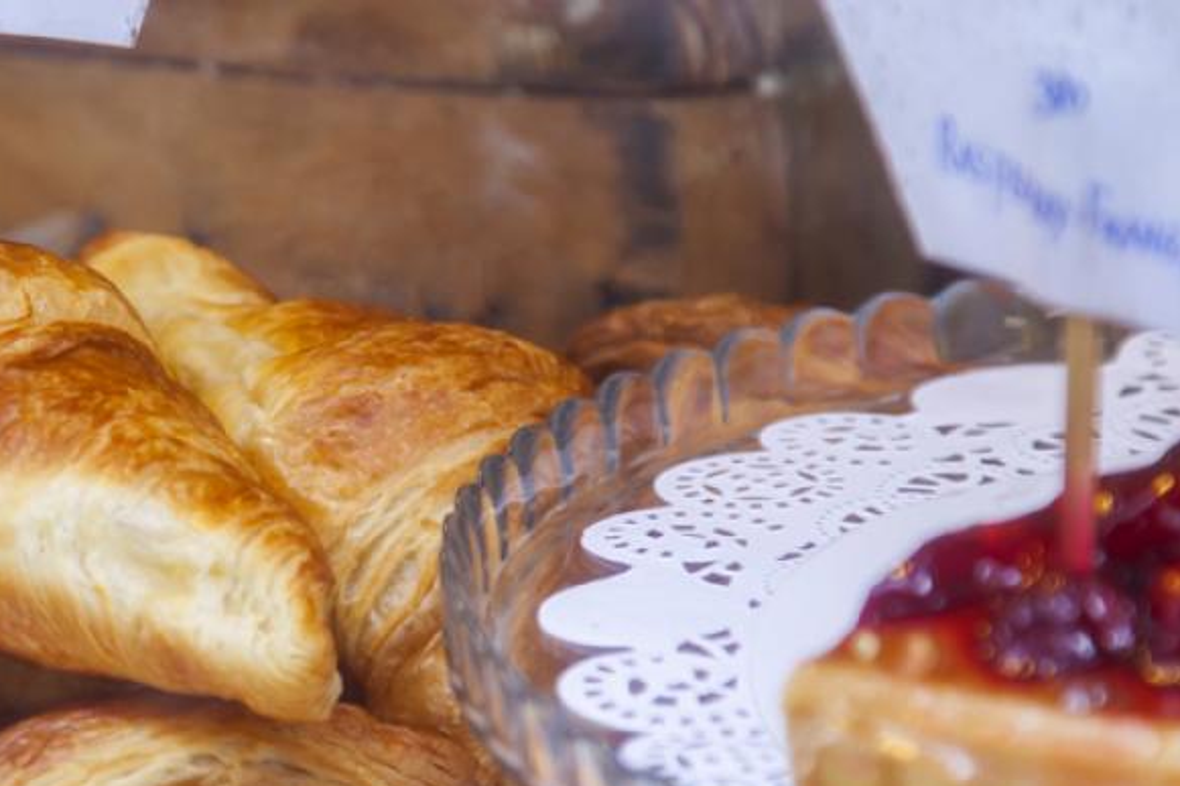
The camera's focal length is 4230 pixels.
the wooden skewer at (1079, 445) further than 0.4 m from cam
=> Yes
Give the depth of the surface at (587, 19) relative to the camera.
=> ~103.1 cm
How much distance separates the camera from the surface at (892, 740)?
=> ~71.9 cm
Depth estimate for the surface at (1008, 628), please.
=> ~73.9 cm
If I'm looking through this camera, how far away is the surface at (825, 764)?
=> ~72.4 cm
